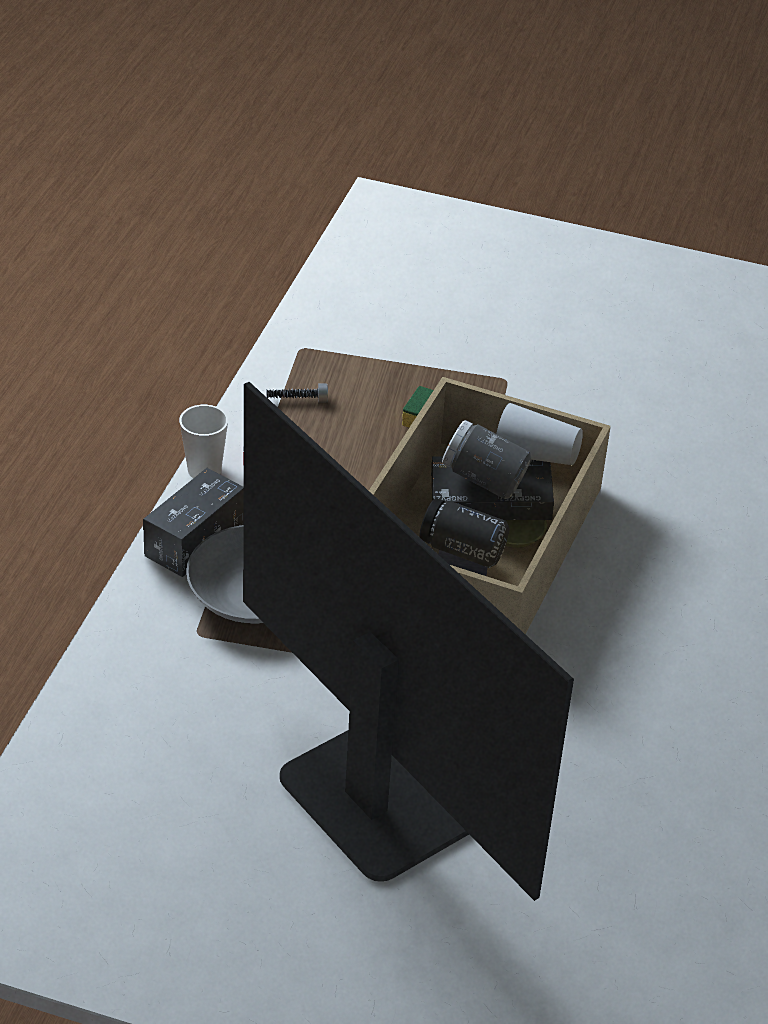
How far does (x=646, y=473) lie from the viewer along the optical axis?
3.09 metres

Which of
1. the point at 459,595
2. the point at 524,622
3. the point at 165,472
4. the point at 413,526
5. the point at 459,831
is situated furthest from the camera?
the point at 165,472

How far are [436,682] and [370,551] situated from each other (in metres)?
0.17

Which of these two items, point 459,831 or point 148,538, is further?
point 148,538

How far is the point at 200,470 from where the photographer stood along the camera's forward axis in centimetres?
301.0

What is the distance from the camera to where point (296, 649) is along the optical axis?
2607mm

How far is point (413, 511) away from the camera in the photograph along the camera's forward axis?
2.99m

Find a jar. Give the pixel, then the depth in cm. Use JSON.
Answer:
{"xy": [487, 459], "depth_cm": 287.2}

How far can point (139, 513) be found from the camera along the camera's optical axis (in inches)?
161.23

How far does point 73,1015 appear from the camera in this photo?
235.7cm

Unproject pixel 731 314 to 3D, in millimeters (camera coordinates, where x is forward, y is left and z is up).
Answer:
(3395, -570, 324)

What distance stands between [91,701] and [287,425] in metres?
0.53

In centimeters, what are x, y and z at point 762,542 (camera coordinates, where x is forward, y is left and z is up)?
(298.4, -54.6, -4.4)

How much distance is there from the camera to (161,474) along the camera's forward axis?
4.18 meters

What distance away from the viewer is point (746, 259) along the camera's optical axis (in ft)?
15.91

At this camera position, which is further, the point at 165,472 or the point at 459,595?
the point at 165,472

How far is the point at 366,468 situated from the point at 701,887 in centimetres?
86.2

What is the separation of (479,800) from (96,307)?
97.58 inches
